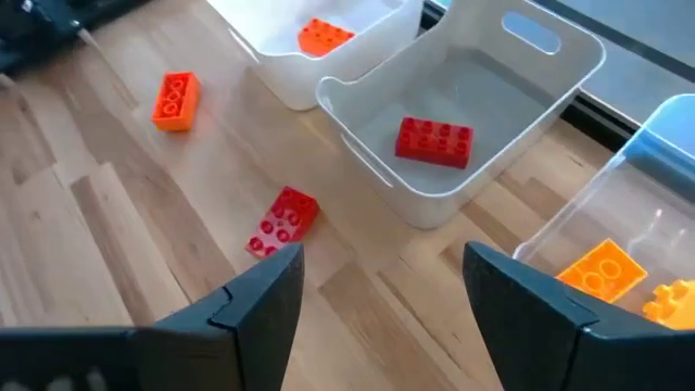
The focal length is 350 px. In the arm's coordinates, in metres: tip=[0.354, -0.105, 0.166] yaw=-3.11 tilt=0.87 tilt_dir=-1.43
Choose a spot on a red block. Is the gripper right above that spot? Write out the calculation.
Red block: pixel (283, 221)
Going straight down, the gripper lands at: (400, 336)
Offset right in the image ≈ -0.090 m
Offset up in the image ≈ 0.088 m
Image right, in the arm's axes = (cos(yaw), sin(yaw)) = (cos(-3.11), sin(-3.11)) = (-1.000, -0.032)
Image up, in the arm's axes = (-sin(yaw), cos(yaw)) = (0.032, -1.000)
Move = offset right × image right + offset up × image up = -0.090 × (-1.000, -0.032) + 0.088 × (0.032, -1.000) = (0.093, -0.085) m
Target = tip + move = (0.354, -0.105) + (0.093, -0.085) = (0.447, -0.190) m
Length of the move = √(0.093² + (-0.085)²) = 0.126 m
Lined up (within 0.02 m)? 0.126 ≥ 0.02, so no
